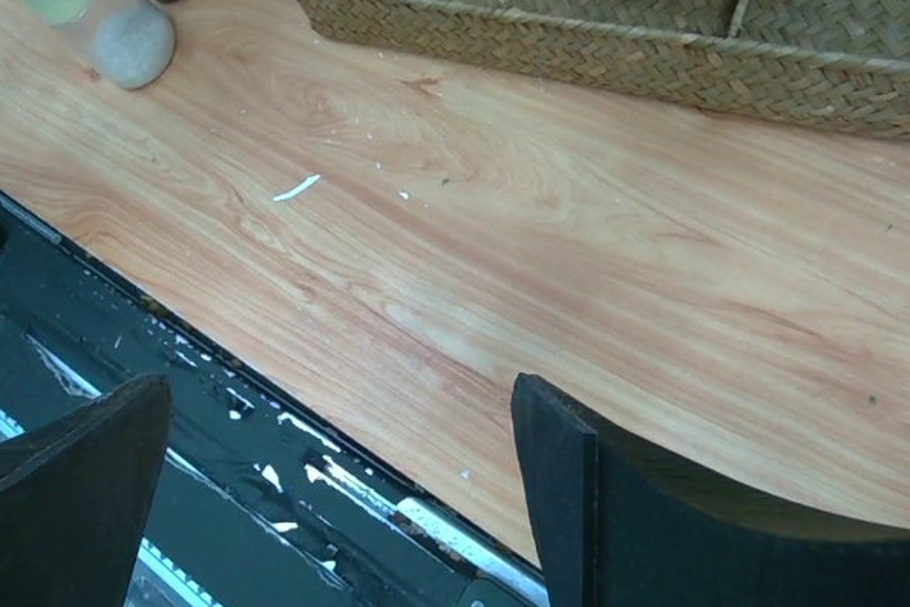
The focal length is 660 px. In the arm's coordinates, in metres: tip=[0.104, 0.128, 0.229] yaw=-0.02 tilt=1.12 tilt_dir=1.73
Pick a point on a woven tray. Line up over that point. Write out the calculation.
Woven tray: at (837, 36)
Where the gripper would land: (492, 426)
Error right in the picture: about 0.181 m
Error up in the picture: about 0.191 m
Picture right, in the arm's axes = (cos(yaw), sin(yaw)) = (cos(-0.02), sin(-0.02)) = (1.000, -0.020)
Picture up, in the arm's axes = (-sin(yaw), cos(yaw)) = (0.020, 1.000)
Move = error right * picture right + error up * picture up = 0.181 * (1.000, -0.020) + 0.191 * (0.020, 1.000) = (0.185, 0.187) m
New position = tip + move = (0.104, 0.128) + (0.185, 0.187) = (0.289, 0.315) m
Length of the move = sqrt(0.185^2 + 0.187^2) = 0.263 m
Already lined up (within 0.02 m)? 0.263 >= 0.02, so no
